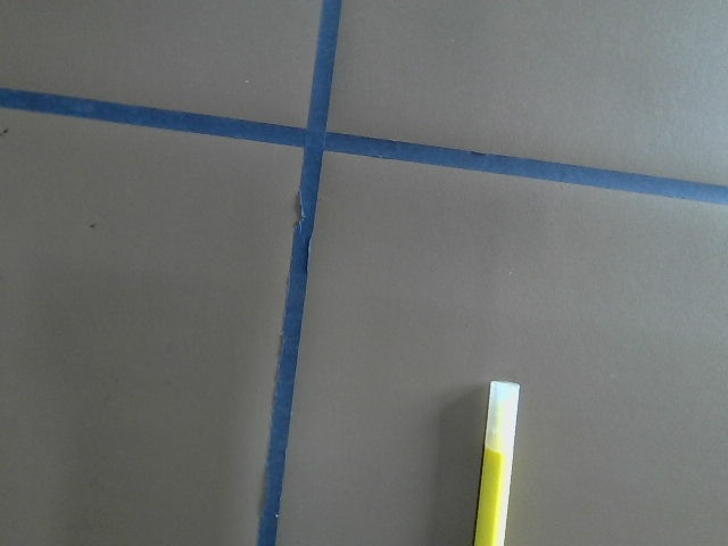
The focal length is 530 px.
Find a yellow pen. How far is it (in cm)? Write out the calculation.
Location: (504, 393)
Endpoints: (482, 462), (511, 466)
Apparent size = √((511 - 482)² + (466 - 462)²) = 29 px
Real size ≈ 1.5 cm
Depth = focal length · real size / apparent size = 530 · 1.5 / 29 = 27.4 cm
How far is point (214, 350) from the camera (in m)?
0.283
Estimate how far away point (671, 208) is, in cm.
29.7
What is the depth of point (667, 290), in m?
0.298
